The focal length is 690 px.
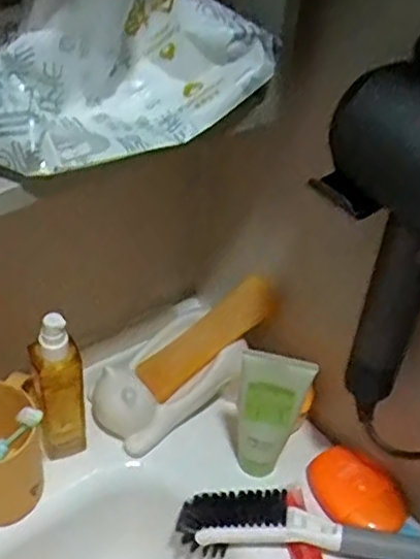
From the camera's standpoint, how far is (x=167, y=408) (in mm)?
623

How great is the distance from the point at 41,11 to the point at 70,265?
14.54 inches

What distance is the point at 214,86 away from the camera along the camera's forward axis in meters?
0.450

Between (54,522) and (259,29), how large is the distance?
0.460 metres

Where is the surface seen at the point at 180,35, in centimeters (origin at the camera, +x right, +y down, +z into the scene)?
(-1.9, -15.3, 44.7)

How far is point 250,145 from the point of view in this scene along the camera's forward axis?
0.632 meters

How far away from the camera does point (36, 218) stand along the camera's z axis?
717 millimetres

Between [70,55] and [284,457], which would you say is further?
[284,457]

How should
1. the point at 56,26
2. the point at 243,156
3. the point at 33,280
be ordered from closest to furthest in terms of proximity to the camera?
1. the point at 56,26
2. the point at 243,156
3. the point at 33,280

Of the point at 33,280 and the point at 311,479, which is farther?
the point at 33,280

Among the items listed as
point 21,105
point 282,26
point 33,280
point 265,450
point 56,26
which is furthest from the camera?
point 33,280

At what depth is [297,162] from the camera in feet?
2.016

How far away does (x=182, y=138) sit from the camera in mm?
433

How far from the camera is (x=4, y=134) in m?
0.369

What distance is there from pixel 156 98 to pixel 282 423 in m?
0.282

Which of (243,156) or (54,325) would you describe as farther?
(243,156)

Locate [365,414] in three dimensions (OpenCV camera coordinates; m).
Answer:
(0.126, 0.109, 0.551)

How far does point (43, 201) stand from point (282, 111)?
10.60 inches

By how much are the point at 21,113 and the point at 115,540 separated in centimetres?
42.0

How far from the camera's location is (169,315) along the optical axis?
718mm

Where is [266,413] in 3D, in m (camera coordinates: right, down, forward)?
(0.048, 0.112, 0.570)

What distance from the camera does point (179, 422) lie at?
62.8cm

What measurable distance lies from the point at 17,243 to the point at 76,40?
353 millimetres
